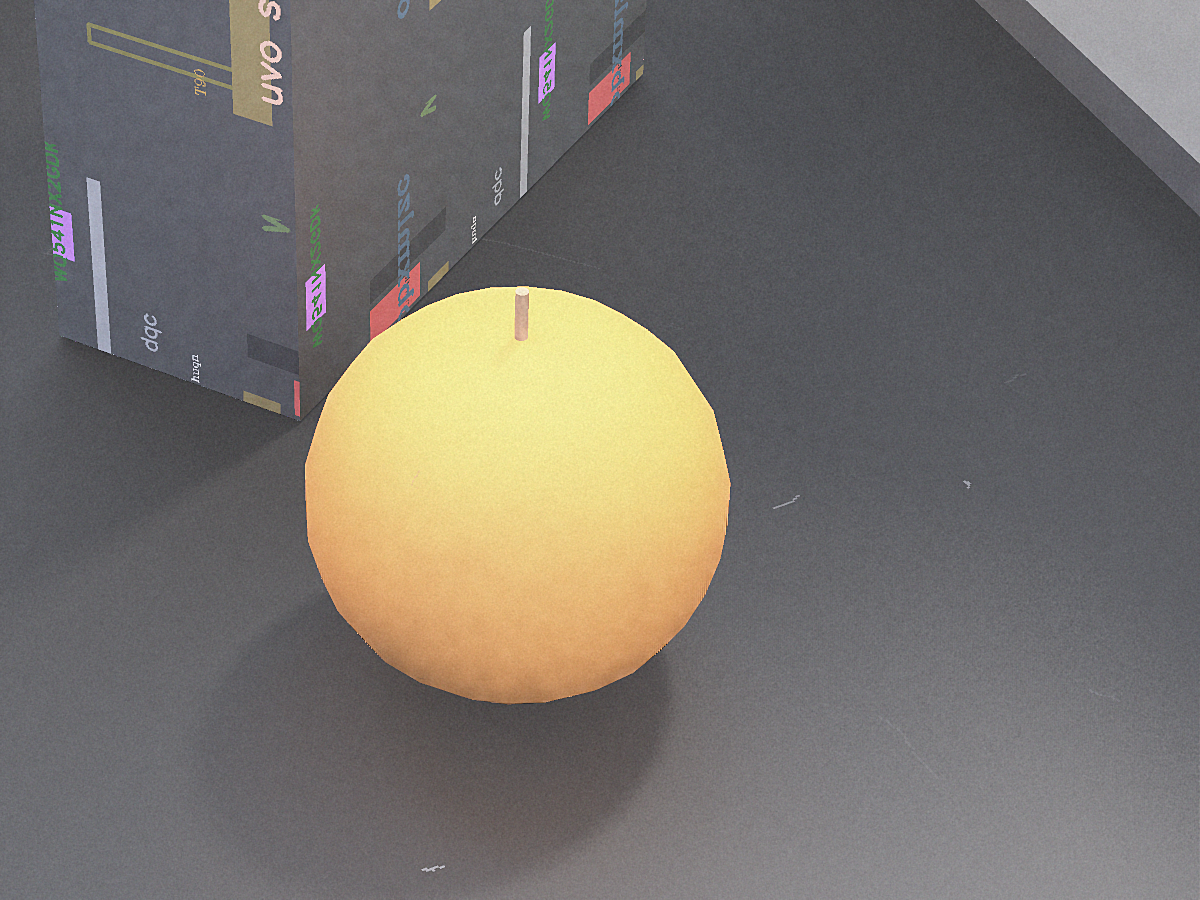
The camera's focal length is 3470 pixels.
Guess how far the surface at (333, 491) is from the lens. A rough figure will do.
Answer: 632 millimetres, roughly.
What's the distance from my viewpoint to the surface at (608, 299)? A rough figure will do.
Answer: About 769 millimetres from the camera.
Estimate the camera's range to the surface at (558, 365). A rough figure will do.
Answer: Maybe 627 millimetres.
